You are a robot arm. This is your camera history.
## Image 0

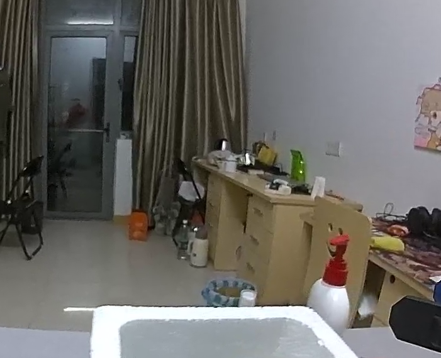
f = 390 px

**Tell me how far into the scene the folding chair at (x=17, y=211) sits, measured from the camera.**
approx. 2.80 meters

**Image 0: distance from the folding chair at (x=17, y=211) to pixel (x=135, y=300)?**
approx. 1.36 meters

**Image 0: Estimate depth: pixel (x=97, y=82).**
approx. 3.77 meters

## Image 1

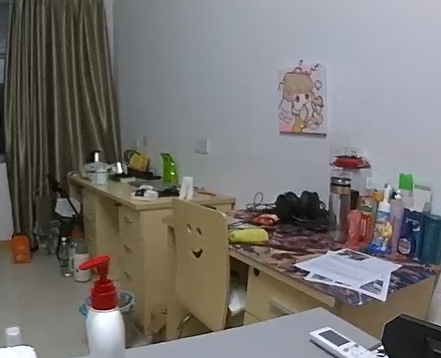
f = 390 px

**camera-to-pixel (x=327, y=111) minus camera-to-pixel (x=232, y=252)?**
approx. 0.41 meters

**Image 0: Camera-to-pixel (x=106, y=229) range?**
approx. 3.63 meters

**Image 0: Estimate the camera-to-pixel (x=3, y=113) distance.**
approx. 3.19 meters

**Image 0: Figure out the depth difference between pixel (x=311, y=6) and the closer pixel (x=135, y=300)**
approx. 0.47 meters

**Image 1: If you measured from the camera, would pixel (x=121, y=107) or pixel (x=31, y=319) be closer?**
pixel (x=31, y=319)

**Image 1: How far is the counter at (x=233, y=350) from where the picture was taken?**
approx. 0.56 meters

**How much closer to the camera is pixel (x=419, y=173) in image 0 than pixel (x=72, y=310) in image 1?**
0.52 meters

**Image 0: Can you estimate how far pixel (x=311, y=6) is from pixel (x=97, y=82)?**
approx. 2.25 meters

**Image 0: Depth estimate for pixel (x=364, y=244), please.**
approx. 1.15 meters

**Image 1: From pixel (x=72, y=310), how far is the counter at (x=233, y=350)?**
approx. 1.97 meters

